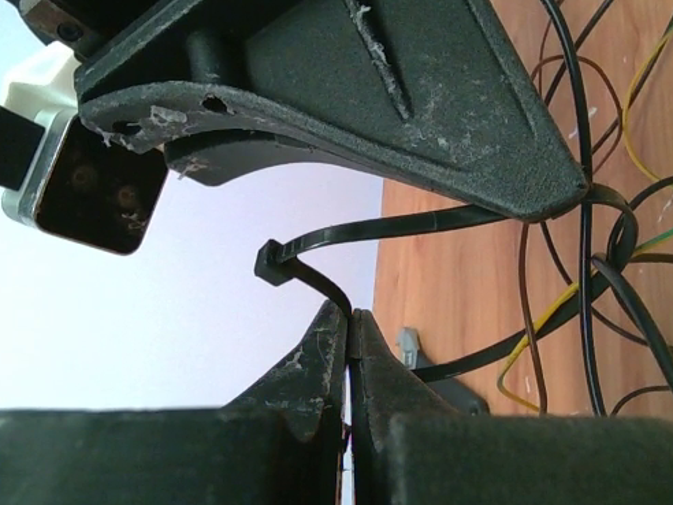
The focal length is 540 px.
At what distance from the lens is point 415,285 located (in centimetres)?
54.2

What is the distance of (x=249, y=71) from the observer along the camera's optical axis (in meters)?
0.132

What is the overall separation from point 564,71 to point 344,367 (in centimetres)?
30.6

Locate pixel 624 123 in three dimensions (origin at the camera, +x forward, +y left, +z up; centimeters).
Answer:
(26.9, -14.8, 6.6)

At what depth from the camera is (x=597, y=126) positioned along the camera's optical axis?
0.294m

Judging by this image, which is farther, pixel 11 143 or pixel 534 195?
pixel 11 143

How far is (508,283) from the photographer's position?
361 mm

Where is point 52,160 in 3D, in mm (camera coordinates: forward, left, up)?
(169, 89, 29)

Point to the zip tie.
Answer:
(272, 262)

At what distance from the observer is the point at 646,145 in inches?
9.94

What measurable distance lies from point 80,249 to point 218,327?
0.186 m

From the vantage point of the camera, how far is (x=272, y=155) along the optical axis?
0.507 feet

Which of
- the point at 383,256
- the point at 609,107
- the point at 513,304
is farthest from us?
the point at 383,256

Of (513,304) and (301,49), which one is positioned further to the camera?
(513,304)

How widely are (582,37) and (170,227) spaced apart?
19.87 inches

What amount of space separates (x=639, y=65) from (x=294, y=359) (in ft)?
0.848

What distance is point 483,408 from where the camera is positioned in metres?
0.356

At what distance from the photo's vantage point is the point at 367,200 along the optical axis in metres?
0.734
